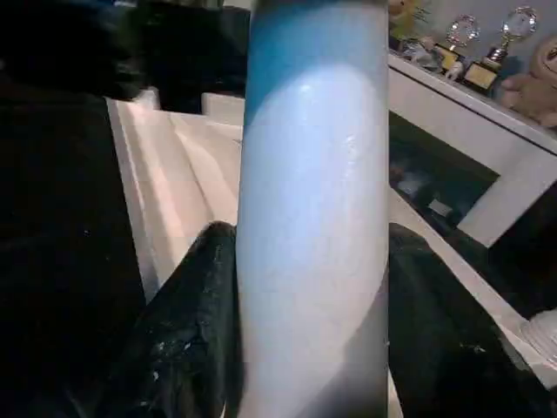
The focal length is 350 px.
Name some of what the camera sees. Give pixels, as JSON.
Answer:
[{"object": "tube", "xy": [313, 226]}]

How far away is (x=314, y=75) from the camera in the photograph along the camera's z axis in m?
0.086

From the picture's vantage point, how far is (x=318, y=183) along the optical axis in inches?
3.22

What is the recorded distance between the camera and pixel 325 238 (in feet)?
0.270

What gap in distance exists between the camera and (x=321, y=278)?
8.2 centimetres
